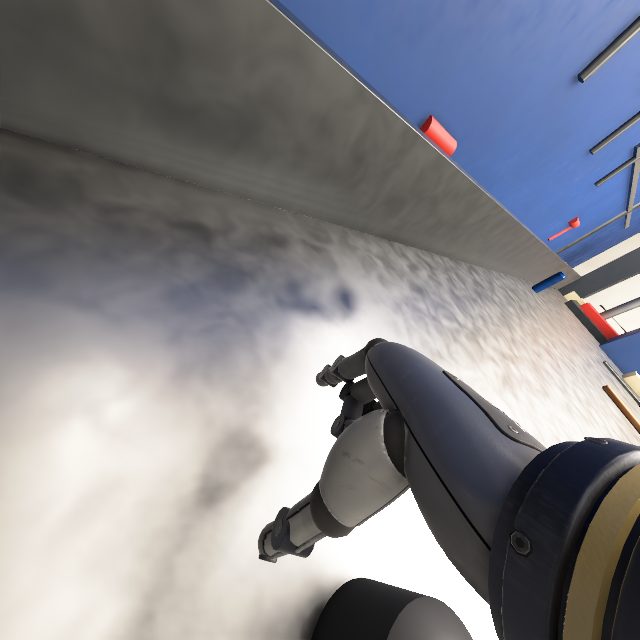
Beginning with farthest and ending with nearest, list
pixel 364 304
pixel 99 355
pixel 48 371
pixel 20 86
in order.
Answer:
pixel 364 304
pixel 20 86
pixel 99 355
pixel 48 371

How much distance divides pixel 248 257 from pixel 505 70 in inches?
37.51

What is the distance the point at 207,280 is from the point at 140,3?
0.251m

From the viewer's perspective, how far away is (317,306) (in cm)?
38.2

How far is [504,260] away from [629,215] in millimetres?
2321

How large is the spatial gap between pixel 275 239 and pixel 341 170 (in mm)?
180

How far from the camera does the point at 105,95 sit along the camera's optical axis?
26.2 centimetres

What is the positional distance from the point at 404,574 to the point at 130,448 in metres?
0.280

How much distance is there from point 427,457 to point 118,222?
0.358 meters

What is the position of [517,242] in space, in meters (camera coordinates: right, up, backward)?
(0.864, 0.339, -1.071)

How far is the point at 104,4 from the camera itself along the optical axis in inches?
8.48

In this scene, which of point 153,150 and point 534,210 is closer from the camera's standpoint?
point 153,150

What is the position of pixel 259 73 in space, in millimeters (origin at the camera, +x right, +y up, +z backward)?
(-72, 293, -291)

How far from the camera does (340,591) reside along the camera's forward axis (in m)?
0.202

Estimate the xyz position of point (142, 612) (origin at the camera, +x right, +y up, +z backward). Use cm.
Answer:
(-10.7, -17.7, -14.8)

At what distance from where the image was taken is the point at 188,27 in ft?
0.797

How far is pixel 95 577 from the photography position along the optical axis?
0.146m

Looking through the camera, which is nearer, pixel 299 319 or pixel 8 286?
pixel 8 286

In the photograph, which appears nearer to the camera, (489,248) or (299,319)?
(299,319)

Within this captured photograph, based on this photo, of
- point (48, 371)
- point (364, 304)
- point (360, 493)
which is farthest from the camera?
point (364, 304)

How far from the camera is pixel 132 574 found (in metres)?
0.153

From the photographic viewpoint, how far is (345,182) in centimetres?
47.1

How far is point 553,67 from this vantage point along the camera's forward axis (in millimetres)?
745
